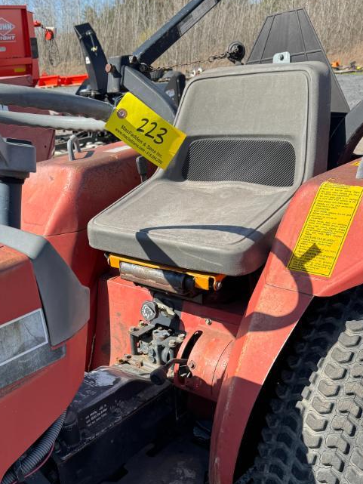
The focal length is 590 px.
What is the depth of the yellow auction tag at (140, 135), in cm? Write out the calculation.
Edges: (113, 108), (176, 153)
Actual span ≈ 16.5 cm
Apparent span = sqrt((176 - 113)^2 + (153 - 108)^2) = 77 px
Distance from the camera = focal length * actual span / apparent span = 590 * 16.5 / 77 = 126.4 cm
